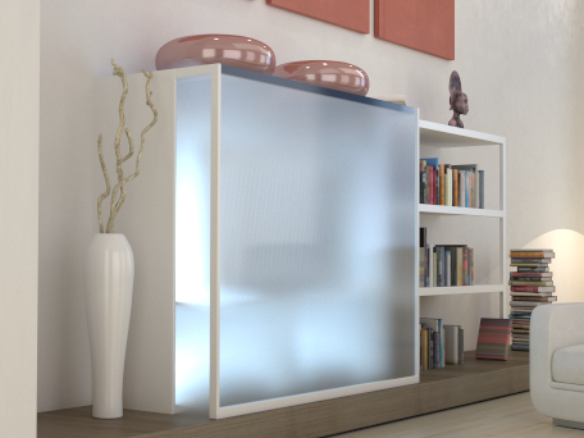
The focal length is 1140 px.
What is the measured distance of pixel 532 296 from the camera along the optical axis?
7846mm

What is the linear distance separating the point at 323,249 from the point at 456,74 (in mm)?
2533

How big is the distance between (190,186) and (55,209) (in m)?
0.59

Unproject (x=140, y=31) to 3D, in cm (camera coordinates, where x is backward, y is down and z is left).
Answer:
(-510, -85, 69)

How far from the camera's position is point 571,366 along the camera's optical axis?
538 centimetres

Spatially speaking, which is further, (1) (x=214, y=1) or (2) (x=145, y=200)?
(1) (x=214, y=1)

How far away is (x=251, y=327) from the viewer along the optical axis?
4613 millimetres

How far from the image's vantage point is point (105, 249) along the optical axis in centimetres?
437

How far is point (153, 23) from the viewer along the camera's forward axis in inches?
204

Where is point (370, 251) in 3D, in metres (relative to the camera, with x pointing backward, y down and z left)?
(-5.42, 0.15, -0.37)

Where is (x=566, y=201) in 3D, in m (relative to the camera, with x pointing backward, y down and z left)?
(-9.37, -0.14, -2.22)

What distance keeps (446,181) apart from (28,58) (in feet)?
11.8

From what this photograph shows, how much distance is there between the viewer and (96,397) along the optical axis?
440cm

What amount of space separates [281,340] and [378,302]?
2.72 ft

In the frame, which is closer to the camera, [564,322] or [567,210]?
[564,322]

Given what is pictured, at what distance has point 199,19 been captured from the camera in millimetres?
5449

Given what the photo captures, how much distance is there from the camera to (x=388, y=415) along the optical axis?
547 centimetres

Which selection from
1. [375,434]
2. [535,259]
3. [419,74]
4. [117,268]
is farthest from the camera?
[535,259]

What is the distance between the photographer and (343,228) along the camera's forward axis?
205 inches

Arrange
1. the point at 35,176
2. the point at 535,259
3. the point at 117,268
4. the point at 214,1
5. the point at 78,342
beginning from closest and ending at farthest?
the point at 35,176 < the point at 117,268 < the point at 78,342 < the point at 214,1 < the point at 535,259

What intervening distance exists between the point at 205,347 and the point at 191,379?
0.15m

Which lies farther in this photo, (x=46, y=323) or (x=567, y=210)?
(x=567, y=210)

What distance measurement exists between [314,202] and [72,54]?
123 centimetres
